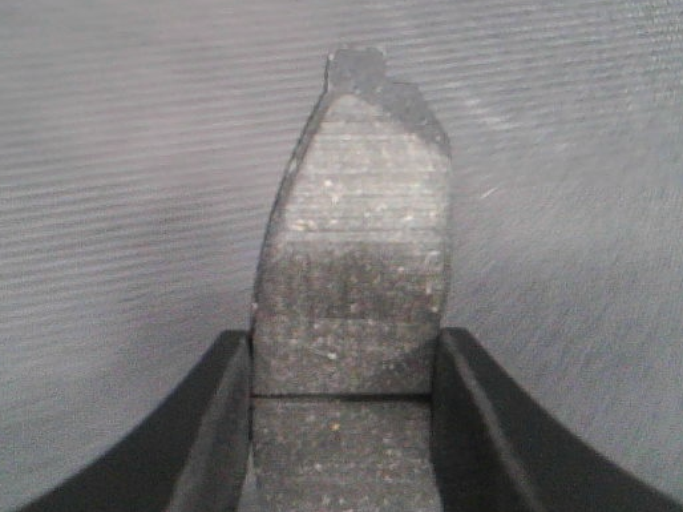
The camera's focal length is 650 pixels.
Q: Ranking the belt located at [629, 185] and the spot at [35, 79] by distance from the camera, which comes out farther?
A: Farther: the belt located at [629, 185]
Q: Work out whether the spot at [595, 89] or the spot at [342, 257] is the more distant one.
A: The spot at [595, 89] is more distant.
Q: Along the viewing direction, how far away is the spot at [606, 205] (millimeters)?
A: That's 178 millimetres.
